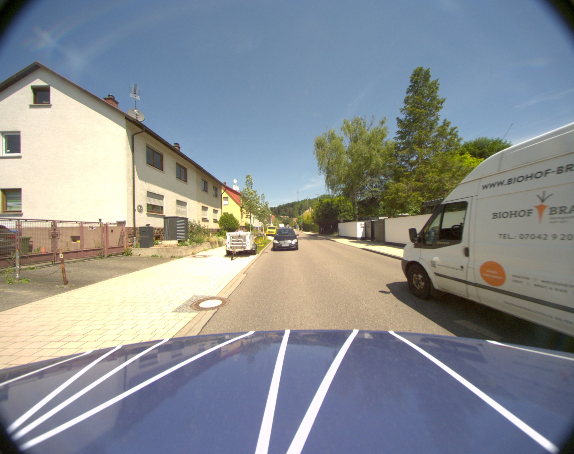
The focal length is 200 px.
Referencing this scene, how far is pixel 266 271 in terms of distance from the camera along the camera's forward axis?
26.0 feet

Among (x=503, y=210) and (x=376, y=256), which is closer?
(x=503, y=210)

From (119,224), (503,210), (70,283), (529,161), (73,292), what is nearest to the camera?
(529,161)

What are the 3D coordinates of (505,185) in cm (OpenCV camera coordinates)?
(276, -55, 256)

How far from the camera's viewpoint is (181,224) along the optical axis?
12.6 m

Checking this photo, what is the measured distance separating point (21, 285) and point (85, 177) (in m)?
7.27

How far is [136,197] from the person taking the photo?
36.8 feet

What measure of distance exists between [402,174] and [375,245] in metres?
5.20

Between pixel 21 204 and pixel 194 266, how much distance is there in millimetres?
10393

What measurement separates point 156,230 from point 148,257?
9.64 ft

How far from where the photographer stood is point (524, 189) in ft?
7.71

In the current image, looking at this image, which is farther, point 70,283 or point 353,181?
point 353,181

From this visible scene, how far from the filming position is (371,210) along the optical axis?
30.9m

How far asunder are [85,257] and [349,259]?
38.0 feet

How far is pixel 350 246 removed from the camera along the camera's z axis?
15.5 m

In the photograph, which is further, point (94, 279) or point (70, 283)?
point (94, 279)

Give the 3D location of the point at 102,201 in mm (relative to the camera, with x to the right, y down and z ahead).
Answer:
(-9614, -1416, 10433)

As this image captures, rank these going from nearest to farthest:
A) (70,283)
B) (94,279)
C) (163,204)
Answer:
1. (70,283)
2. (94,279)
3. (163,204)

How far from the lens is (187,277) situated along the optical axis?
6994 mm

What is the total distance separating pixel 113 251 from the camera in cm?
982

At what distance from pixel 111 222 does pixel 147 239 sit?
6.61 ft

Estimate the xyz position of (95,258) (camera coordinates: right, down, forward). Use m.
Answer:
(-8.47, 1.27, 8.89)

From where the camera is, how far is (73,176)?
1040 centimetres
